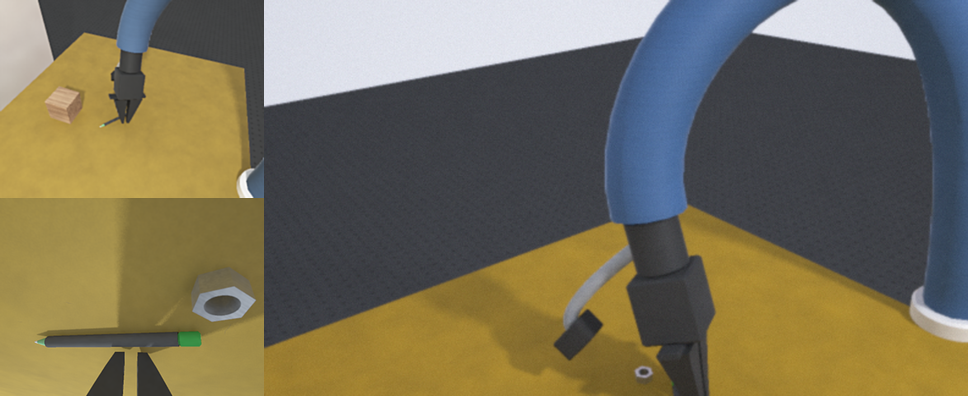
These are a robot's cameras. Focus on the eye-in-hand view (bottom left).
closest to cam between the nut located at [221, 286] and the spot at [77, 286]?
Answer: the nut located at [221, 286]
closest to cam between the spot at [129, 375] and the pen located at [125, 340]?
Answer: the pen located at [125, 340]
closest to cam between the spot at [53, 330] and the spot at [188, 388]?
Answer: the spot at [53, 330]
closest to cam between the spot at [145, 394] and the spot at [49, 328]?
Answer: the spot at [145, 394]
what is distance of the spot at [65, 362] to the camera
Roughly is fine.
Answer: 0.16 m
